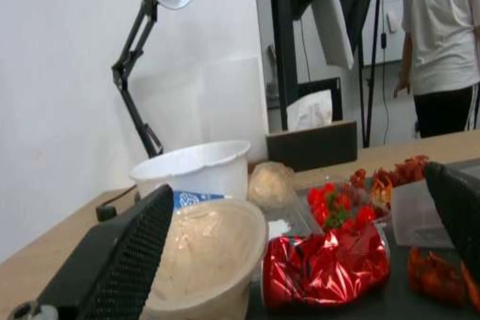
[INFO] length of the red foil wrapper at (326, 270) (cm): 12.8
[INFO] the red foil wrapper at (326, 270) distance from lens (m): 0.318
